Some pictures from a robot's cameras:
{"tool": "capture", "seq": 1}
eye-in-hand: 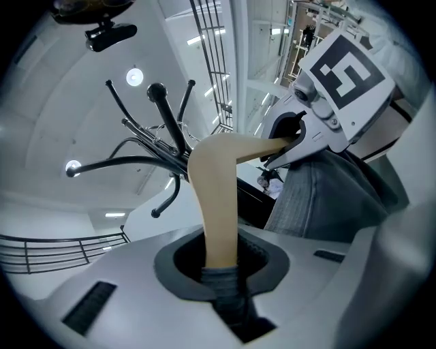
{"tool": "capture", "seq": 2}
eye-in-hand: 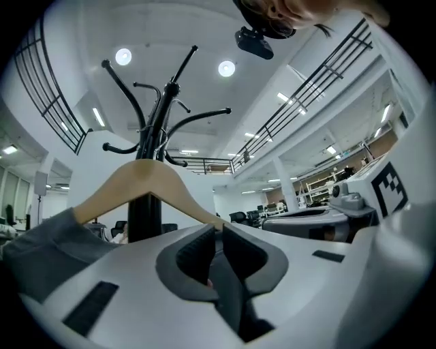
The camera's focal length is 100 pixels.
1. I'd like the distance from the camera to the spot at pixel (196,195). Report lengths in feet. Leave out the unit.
8.1
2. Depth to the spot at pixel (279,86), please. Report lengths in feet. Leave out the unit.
10.7
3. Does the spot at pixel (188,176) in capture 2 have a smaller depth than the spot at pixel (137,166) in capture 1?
yep
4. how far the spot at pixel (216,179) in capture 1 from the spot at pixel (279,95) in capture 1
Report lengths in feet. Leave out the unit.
11.1
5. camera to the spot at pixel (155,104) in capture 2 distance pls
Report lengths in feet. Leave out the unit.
0.8
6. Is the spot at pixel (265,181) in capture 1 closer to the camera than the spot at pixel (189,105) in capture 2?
yep
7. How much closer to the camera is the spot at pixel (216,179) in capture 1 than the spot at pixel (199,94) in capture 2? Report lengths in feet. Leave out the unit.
11.8
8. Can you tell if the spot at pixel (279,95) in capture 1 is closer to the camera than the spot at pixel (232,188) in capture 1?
nope
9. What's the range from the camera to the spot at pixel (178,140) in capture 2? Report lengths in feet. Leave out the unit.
19.9
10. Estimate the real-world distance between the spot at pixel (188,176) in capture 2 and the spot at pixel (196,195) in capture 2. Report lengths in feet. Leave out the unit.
1.8
